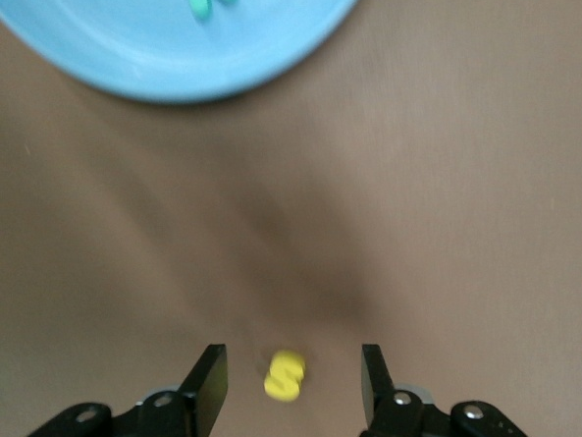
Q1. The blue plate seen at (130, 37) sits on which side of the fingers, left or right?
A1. left

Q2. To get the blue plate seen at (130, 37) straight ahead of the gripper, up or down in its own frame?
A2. up

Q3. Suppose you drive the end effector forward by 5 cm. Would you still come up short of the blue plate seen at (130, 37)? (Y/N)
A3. N

